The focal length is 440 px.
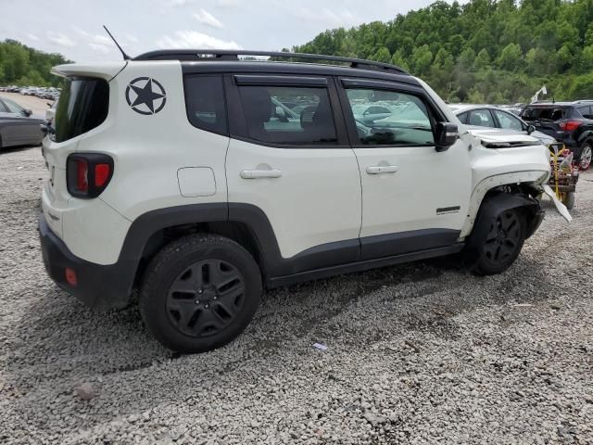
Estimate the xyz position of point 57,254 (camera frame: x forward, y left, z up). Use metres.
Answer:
(2.54, 1.39, -0.19)

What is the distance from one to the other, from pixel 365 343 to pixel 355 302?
2.00ft

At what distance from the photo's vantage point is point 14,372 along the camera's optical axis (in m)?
2.61

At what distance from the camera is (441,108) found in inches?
145

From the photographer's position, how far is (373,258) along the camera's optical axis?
3438 mm

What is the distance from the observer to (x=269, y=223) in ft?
9.32

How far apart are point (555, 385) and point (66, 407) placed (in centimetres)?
283

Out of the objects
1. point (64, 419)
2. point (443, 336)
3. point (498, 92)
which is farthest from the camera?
point (498, 92)

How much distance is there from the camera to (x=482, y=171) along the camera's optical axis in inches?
151

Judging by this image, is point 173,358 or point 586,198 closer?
point 173,358

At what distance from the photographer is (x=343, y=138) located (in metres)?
3.13

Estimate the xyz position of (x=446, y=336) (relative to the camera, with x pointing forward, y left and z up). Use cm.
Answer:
(316, -108, -83)

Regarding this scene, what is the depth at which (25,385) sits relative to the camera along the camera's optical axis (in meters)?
2.50

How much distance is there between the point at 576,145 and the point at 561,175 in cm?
497

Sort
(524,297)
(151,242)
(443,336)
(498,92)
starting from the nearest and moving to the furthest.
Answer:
(151,242)
(443,336)
(524,297)
(498,92)

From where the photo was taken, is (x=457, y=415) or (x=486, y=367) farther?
(x=486, y=367)

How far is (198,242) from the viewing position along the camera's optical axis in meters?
2.65

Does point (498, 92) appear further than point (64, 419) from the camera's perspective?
Yes

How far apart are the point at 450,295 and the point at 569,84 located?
7990 cm

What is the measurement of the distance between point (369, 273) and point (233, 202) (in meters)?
1.96

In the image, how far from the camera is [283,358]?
2846 mm

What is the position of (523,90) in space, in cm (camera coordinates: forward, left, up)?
(7475, -3896, 2261)

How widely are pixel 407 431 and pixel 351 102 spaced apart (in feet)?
7.16
